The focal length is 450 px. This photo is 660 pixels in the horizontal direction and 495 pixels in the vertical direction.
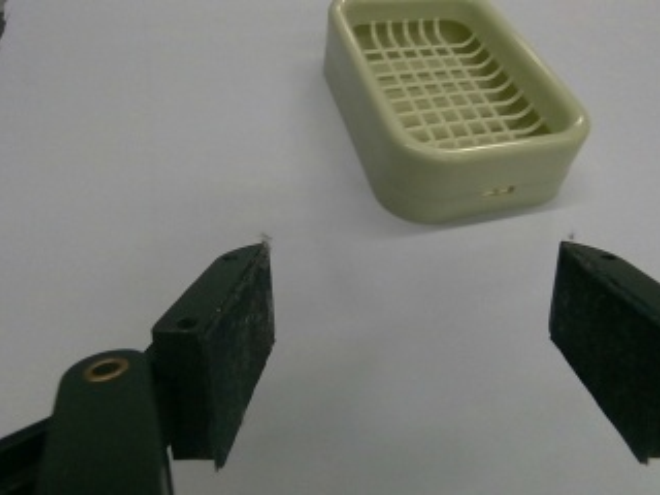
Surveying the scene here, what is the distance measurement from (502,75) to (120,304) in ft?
0.606

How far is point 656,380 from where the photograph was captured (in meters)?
0.066

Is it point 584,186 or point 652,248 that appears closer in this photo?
point 652,248

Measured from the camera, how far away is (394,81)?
0.676ft

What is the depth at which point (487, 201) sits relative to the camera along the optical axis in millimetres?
175

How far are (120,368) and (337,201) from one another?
12.4cm

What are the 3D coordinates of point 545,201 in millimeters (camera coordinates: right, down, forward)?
(93, -20, 187)

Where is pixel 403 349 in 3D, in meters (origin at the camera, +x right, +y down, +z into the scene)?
(0.024, 0.033, 0.144)

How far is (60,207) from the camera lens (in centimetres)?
17.5

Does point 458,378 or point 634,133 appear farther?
point 634,133

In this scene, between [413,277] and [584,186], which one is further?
[584,186]

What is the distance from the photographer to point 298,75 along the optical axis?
0.234 m

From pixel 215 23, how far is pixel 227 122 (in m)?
0.089

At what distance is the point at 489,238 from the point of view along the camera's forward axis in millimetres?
174

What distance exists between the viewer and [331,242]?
0.555ft

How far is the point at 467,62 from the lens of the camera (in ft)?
0.719

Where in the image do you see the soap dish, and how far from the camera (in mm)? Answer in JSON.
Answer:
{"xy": [456, 110], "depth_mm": 185}

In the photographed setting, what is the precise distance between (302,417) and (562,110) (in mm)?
151
